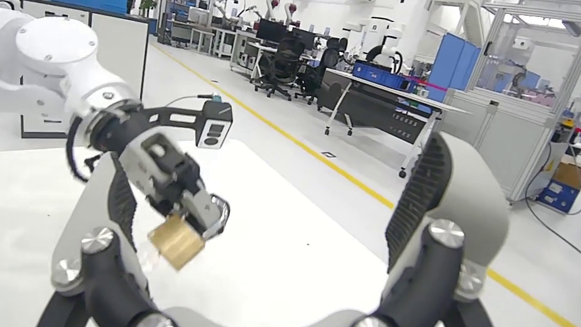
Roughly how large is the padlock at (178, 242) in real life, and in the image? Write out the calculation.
Actual size: about 4.5 cm
Edge pixels: (160, 224), (193, 258)
Size in pixels = sqrt((193 - 160)^2 + (258 - 224)^2) = 47 px
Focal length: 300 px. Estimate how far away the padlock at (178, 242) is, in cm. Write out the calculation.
Depth = focal length * actual size / size in pixels = 300 * 4.5 / 47 = 28.7 cm
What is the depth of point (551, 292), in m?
1.535
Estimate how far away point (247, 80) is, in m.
5.443
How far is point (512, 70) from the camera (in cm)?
250.9
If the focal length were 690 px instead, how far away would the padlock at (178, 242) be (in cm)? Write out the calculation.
Depth = focal length * actual size / size in pixels = 690 * 4.5 / 47 = 66.1 cm
